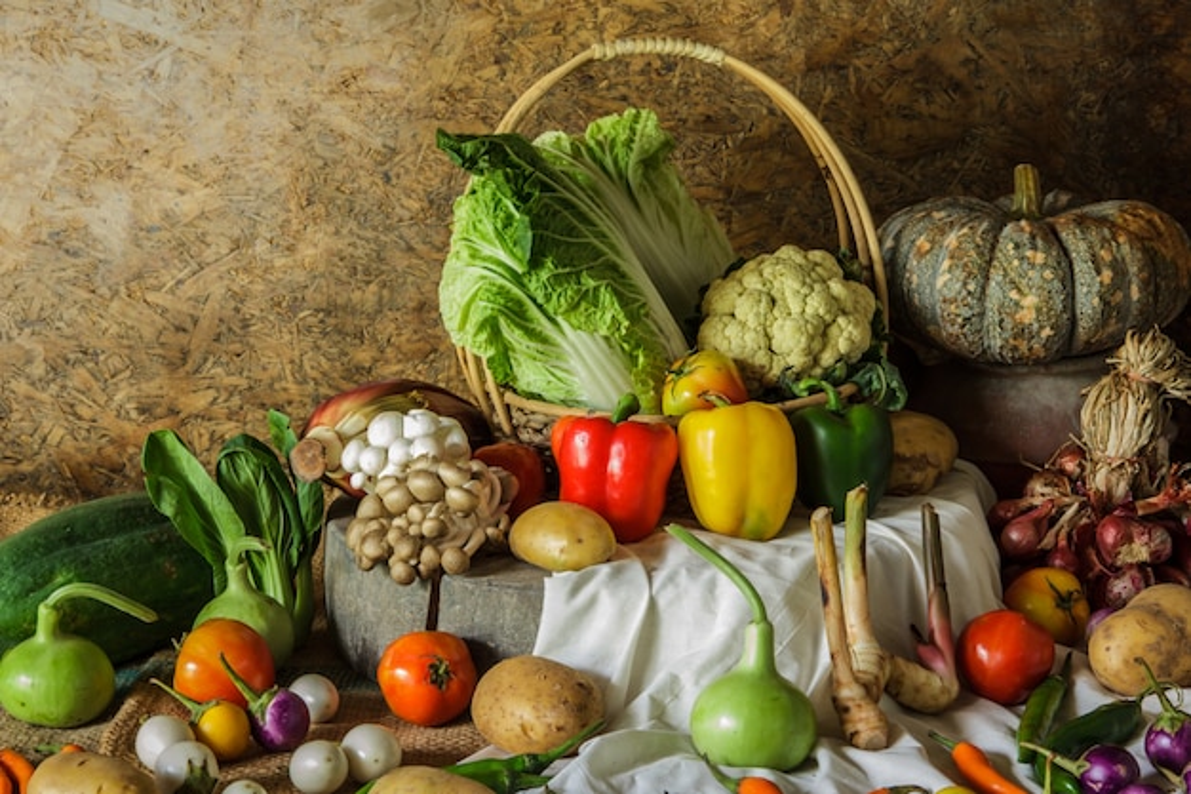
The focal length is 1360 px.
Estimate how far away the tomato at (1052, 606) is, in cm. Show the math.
Edges: (1008, 585), (1084, 639)
Real span ≈ 20.6 cm
Apparent span = √((1084 - 1008)² + (639 - 585)²) = 93 px
Depth = focal length · real span / apparent span = 1360 · 20.6 / 93 = 301.2 cm
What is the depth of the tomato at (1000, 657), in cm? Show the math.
Edges: (957, 655), (1055, 655)
Real span ≈ 19.4 cm
Apparent span = 1055 - 957 = 98 px
Depth = focal length · real span / apparent span = 1360 · 19.4 / 98 = 269.2 cm
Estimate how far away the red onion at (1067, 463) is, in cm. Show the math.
Edges: (1076, 441), (1061, 475)
Real span ≈ 8.8 cm
Apparent span = √((1076 - 1061)² + (475 - 441)²) = 37 px
Depth = focal length · real span / apparent span = 1360 · 8.8 / 37 = 323.5 cm
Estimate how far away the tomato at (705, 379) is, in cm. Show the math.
Edges: (660, 404), (745, 385)
Real span ≈ 19.5 cm
Apparent span = √((745 - 660)² + (404 - 385)²) = 87 px
Depth = focal length · real span / apparent span = 1360 · 19.5 / 87 = 304.8 cm
